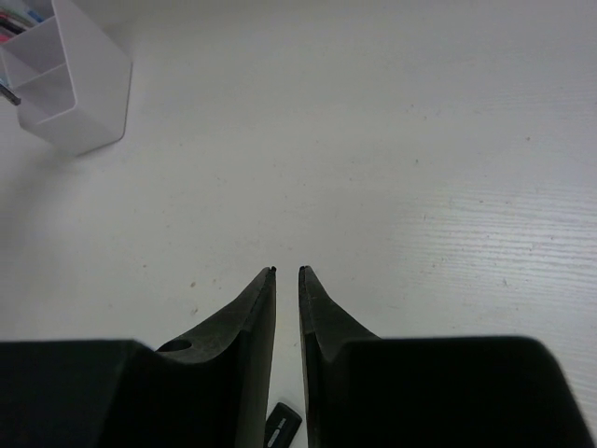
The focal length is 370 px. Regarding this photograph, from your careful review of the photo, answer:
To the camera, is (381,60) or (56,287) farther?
(56,287)

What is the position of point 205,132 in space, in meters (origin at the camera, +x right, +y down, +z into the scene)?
(-0.110, -0.110, 0.429)

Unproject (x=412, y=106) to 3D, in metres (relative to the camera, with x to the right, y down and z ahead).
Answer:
(0.105, -0.111, 0.342)

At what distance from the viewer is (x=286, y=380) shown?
302 mm

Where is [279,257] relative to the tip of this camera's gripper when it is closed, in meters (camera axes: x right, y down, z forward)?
(-0.014, 0.009, 0.193)

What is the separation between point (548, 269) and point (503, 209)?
5.4 cm

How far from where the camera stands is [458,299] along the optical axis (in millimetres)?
276

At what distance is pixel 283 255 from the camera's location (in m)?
0.34

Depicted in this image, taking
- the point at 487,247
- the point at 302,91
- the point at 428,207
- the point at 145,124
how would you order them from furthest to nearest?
the point at 145,124
the point at 302,91
the point at 428,207
the point at 487,247

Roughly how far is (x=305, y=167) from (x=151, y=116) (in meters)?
0.24

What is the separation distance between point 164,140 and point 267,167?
156 millimetres

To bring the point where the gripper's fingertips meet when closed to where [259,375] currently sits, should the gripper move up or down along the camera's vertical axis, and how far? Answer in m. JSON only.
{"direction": "down", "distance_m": 0.020}

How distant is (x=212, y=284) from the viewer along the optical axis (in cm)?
35.9

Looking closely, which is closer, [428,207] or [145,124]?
[428,207]

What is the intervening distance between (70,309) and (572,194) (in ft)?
1.64

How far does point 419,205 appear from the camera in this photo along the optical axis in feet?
1.02

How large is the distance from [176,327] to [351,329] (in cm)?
31.3

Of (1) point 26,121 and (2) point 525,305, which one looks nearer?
(2) point 525,305

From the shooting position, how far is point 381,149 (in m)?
0.34

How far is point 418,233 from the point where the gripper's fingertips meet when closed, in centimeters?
18.5

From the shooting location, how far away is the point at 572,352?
241 millimetres

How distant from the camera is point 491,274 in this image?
0.895 feet

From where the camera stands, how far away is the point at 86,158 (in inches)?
19.55

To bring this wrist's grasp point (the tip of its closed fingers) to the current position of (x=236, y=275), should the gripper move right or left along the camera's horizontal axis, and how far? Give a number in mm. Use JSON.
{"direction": "left", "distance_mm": 56}

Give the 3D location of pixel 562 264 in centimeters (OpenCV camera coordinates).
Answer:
(18.5, 2.7, 25.9)

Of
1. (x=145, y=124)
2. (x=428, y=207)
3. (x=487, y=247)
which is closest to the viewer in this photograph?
(x=487, y=247)

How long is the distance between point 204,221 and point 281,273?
0.357ft
